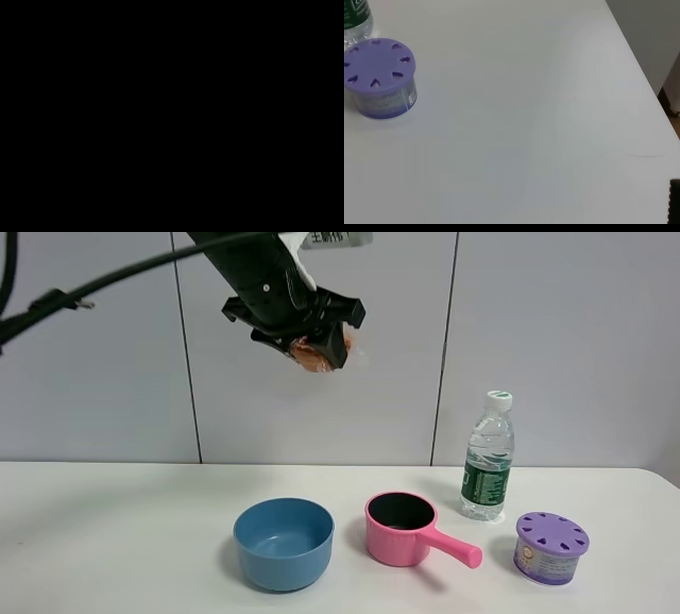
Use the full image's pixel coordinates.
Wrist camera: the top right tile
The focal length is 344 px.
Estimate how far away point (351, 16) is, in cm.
50.6
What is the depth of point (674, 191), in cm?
12.3
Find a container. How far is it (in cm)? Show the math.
Position in the image: (377, 77)
Edge pixels: (374, 38), (377, 118)
Size in the image = sqrt((377 - 374)^2 + (118 - 38)^2) = 80 px
True size: about 10.6 cm
Distance = focal length * true size / size in the image = 344 * 10.6 / 80 = 45.6 cm
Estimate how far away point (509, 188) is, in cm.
38.8
